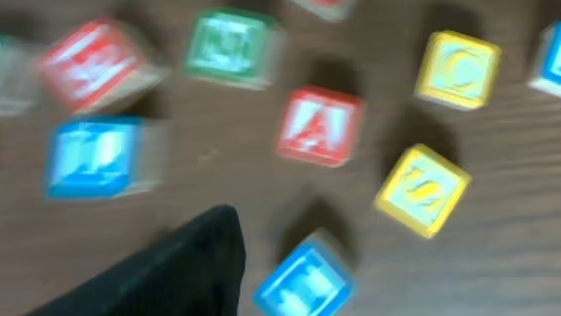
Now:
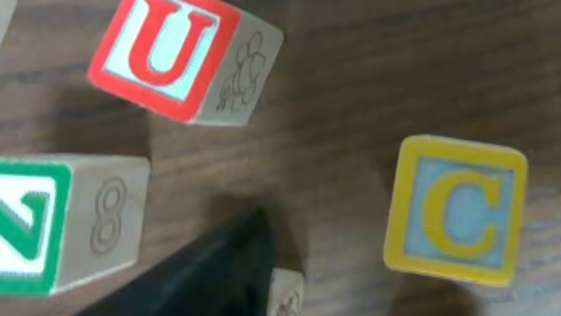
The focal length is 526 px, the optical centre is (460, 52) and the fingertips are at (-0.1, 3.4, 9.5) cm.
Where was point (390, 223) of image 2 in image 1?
[424, 71]
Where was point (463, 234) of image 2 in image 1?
[460, 81]
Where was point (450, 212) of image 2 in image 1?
[455, 70]
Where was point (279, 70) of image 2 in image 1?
out of view
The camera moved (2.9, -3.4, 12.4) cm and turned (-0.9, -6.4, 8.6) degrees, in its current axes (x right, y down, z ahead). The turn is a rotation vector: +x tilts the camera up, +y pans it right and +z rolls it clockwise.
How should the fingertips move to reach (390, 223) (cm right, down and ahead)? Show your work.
In image 1: (424, 71)
Lens distortion: small
With the camera's turn undone = (424, 71) rotated by (0.9, 6.4, -8.6) degrees = (485, 63)
Disparity in y = 63 - 223 = -160 px
Pixels from centre = 63 - 52 = 11 px
Depth = (focal length × move down - pixels from centre × move ahead) / disparity = (526 × (-3.4) - 11 × 12.4) / (-160) = (-1788.4 - 136.4) / (-160) = -1924.8 / (-160) = 12.0 cm
Right of the camera = (x - centre x) × depth / focal length = (390 - 460) × 12.0 / 526 = -1.6 cm
Down from the camera = (y - centre y) × depth / focal length = (223 - 52) × 12.0 / 526 = 3.9 cm
Offset = (right, down, depth) - fingertips = (-1.6, 3.9, 12.0) - (-0.1, 3.4, 9.5) = (-1.5, 0.5, 2.5) cm
Is that point where the fingertips would close? no
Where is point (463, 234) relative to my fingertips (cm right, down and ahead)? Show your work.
In image 1: (460, 81)
Lens distortion: small
With the camera's turn undone = (460, 81) rotated by (0.9, 6.4, -8.6) degrees = (523, 68)
Disparity in y = 68 - 234 = -166 px
Pixels from centre = 68 - 52 = 16 px
Depth = (focal length × move down - pixels from centre × move ahead) / disparity = (526 × (-3.4) - 16 × 12.4) / (-166) = (-1788.4 - 198.4) / (-166) = -1986.8 / (-166) = 12.0 cm
Right of the camera = (x - centre x) × depth / focal length = (463 - 460) × 12.0 / 526 = 0.1 cm
Down from the camera = (y - centre y) × depth / focal length = (234 - 52) × 12.0 / 526 = 4.2 cm
Offset = (right, down, depth) - fingertips = (0.1, 4.2, 12.0) - (-0.1, 3.4, 9.5) = (0.2, 0.8, 2.5) cm
Is that point where the fingertips would close? no
